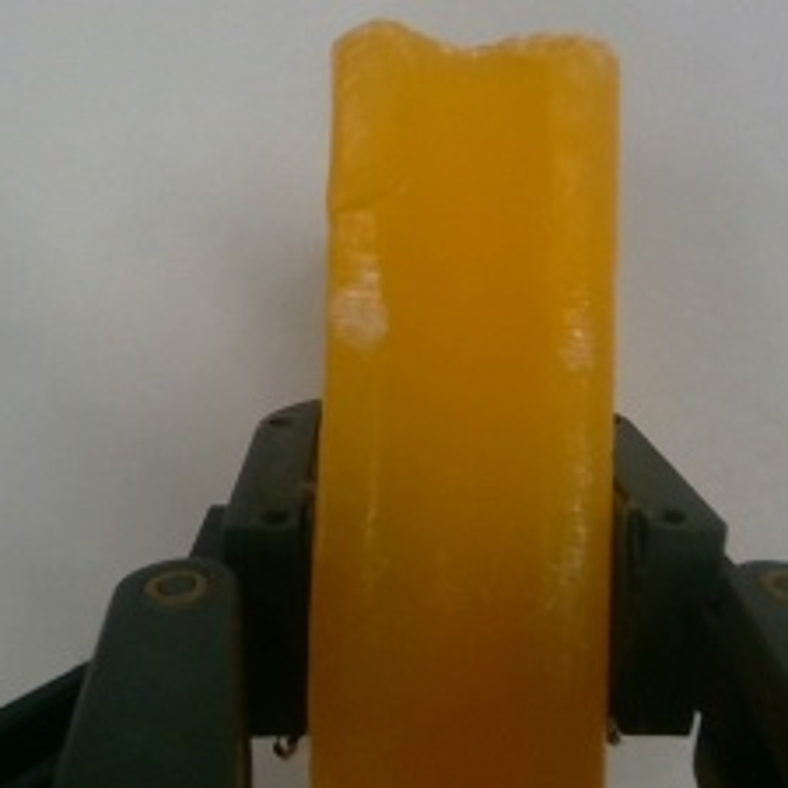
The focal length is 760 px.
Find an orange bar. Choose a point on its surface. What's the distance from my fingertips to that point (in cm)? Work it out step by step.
Where the fingertips would meet: at (433, 478), depth ≈ 11.2 cm
Orange bar: at (464, 446), depth ≈ 7.5 cm
Ahead = object depth − fingertip depth = 7.5 − 11.2 = -3.7 cm
Right of the fingertips ≈ 0.0 cm
Down from the fingertips ≈ -0.6 cm
Straight-line distance = √(ahead² + right² + down²) = √((-3.7)² + 0.0² + (-0.6)²) = 3.7 cm
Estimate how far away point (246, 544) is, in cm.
7.7
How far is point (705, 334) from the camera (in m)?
0.134
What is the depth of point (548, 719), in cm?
7.5
